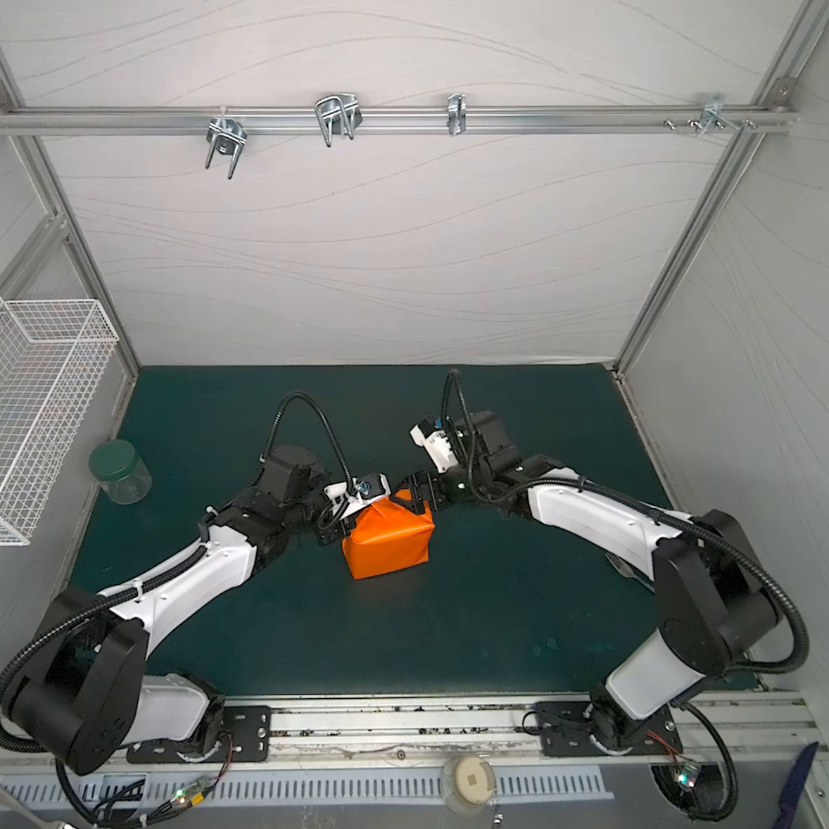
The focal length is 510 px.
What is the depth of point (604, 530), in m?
0.554
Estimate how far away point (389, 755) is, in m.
0.743
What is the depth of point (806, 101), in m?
0.780
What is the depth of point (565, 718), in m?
0.761
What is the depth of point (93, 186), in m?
0.935
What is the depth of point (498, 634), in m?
0.854
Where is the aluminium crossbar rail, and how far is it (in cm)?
(746, 119), 81.6 cm
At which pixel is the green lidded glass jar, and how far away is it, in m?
(126, 478), 0.940 m
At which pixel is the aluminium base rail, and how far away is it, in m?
(435, 732), 0.764 m
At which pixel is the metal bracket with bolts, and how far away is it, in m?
(714, 115), 0.786 m
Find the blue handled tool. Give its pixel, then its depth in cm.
(794, 787), 71.2 cm
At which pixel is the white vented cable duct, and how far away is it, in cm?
(16, 792), 70.8 cm
